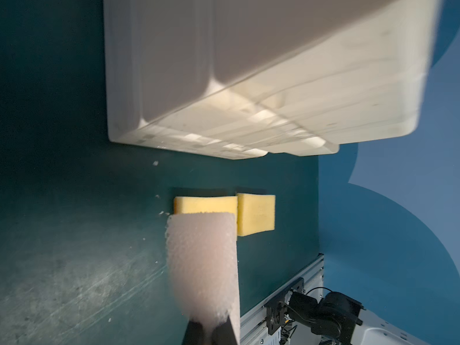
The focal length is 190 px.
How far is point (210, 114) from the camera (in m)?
0.122
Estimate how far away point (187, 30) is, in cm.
10.1
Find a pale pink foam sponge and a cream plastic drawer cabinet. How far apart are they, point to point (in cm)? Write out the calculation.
Pale pink foam sponge: pixel (203, 264), depth: about 8.1 cm
Cream plastic drawer cabinet: pixel (264, 89), depth: about 9.2 cm
Gap across the image: about 7.9 cm
Depth gap = 9.2 - 8.1 = 1.1 cm
Distance = sqrt(gap across the image^2 + depth gap^2) = sqrt(7.9^2 + 1.1^2) = 8.0 cm
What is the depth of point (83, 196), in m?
0.185
